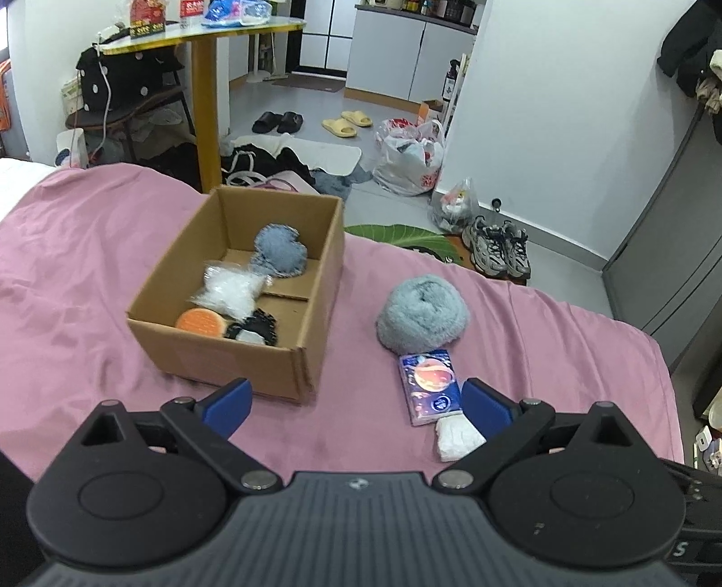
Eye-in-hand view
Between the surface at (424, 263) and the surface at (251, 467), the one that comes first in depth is the surface at (251, 467).
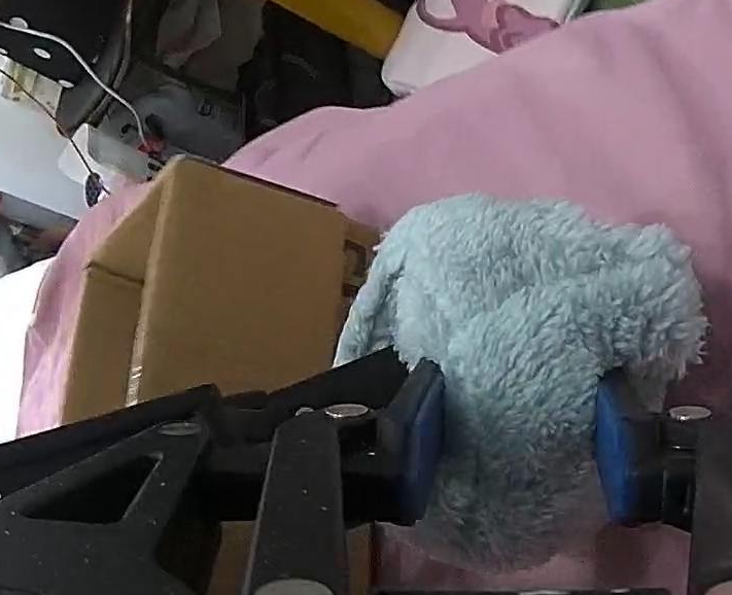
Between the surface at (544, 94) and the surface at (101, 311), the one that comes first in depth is the surface at (544, 94).
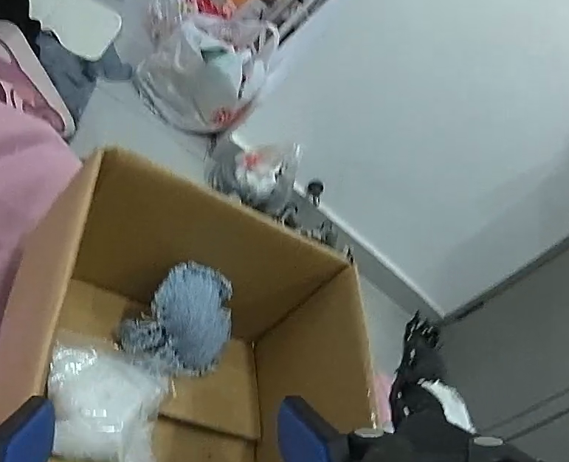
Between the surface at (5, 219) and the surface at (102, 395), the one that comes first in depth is the surface at (102, 395).
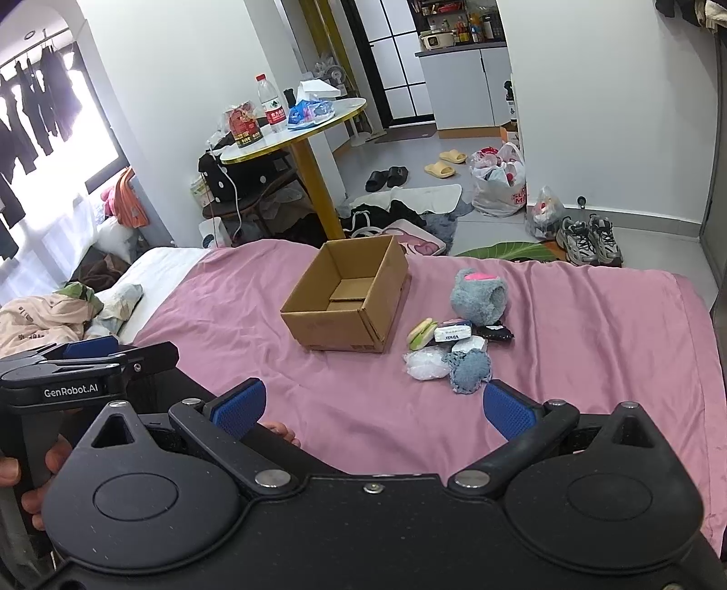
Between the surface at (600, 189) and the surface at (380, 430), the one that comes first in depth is the surface at (380, 430).
